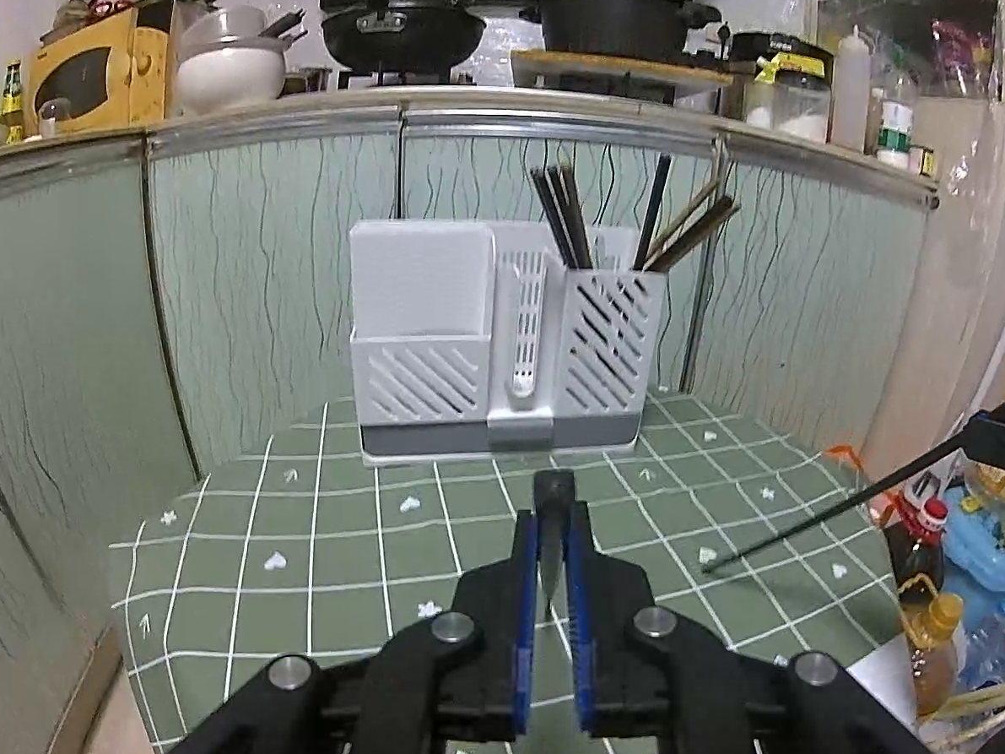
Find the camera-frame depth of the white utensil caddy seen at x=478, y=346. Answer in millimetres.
379 mm
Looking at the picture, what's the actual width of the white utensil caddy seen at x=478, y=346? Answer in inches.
9 in
